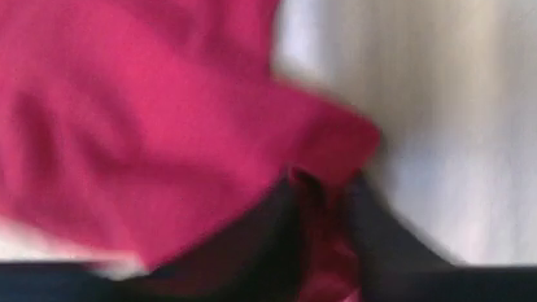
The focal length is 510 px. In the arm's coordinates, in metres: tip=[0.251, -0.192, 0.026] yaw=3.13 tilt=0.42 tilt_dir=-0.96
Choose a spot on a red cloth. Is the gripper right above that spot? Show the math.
Red cloth: at (95, 14)
Spot straight below the gripper: (322, 175)
Gap right in the picture ≈ -0.068 m
Gap up in the picture ≈ 0.043 m
Picture right, in the arm's axes = (cos(yaw), sin(yaw)) = (cos(3.13), sin(3.13)) = (-1.000, 0.012)
Picture up, in the arm's axes = (-sin(yaw), cos(yaw)) = (-0.012, -1.000)
Move = gap right · picture right + gap up · picture up = -0.068 · (-1.000, 0.012) + 0.043 · (-0.012, -1.000) = (0.067, -0.044) m
New position = tip + move = (0.251, -0.192) + (0.067, -0.044) = (0.318, -0.236) m
Length of the move = √(0.067² + (-0.044)²) = 0.080 m
Lined up (within 0.02 m)? 0.080 ≥ 0.02, so no
